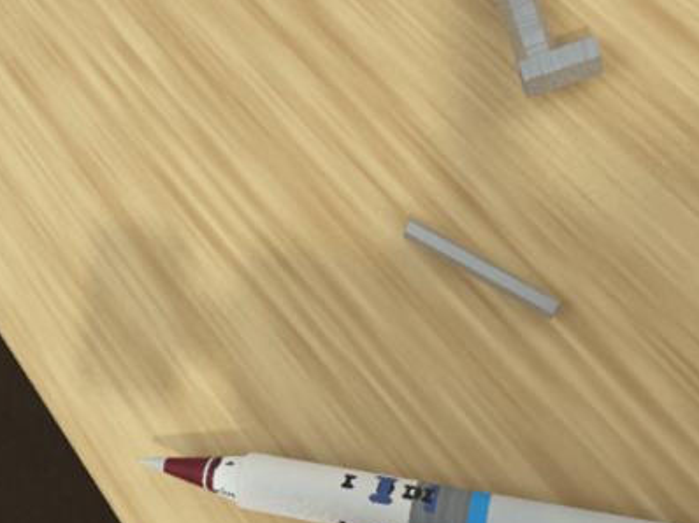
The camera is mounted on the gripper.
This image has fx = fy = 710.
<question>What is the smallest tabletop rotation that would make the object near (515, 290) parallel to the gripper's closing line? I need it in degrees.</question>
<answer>~31°</answer>
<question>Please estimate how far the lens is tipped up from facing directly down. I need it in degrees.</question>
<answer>~20°</answer>
